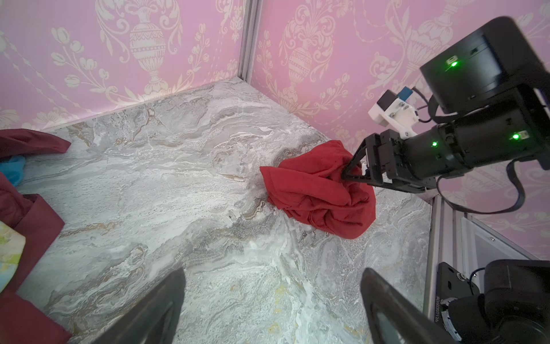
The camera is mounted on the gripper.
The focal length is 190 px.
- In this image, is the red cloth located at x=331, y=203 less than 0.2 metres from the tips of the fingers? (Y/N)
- N.
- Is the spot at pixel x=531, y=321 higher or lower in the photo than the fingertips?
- Lower.
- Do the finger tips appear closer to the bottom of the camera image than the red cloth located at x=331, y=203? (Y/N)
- Y.
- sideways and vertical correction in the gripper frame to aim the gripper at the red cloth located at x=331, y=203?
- Right: 0.102 metres, then down: 0.109 metres.
